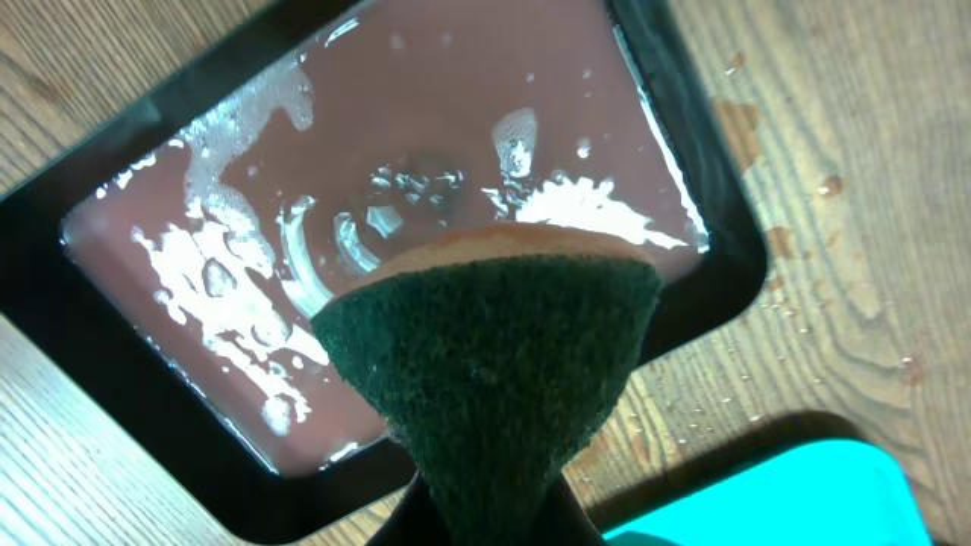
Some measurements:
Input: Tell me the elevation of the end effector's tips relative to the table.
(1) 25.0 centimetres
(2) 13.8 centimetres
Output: (2) 13.8 centimetres
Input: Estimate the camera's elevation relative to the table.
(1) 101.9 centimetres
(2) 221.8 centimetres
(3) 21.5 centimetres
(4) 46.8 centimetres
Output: (3) 21.5 centimetres
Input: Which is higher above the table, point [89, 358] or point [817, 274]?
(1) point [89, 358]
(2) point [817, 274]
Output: (1) point [89, 358]
